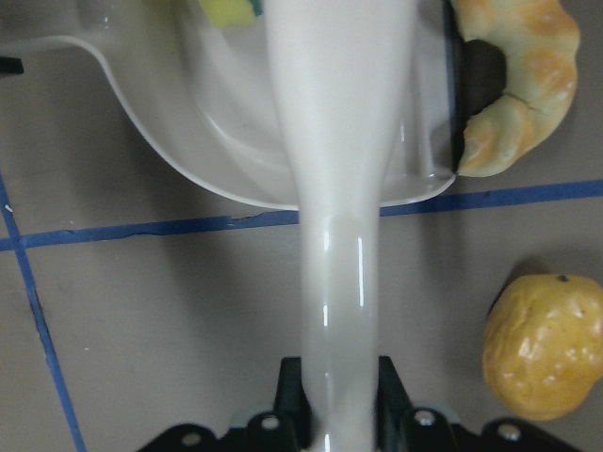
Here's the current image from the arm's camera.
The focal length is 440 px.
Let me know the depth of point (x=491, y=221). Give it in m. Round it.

It's about 0.26 m away.

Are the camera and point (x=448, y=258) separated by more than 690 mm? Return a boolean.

False

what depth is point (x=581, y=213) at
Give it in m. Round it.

Point (x=581, y=213) sits about 0.25 m away.

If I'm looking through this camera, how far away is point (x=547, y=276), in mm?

It's roughly 243 mm from the lens.

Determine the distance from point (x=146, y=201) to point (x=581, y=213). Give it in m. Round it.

Straight line: 0.28 m.

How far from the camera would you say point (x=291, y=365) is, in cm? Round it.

15 cm or so.

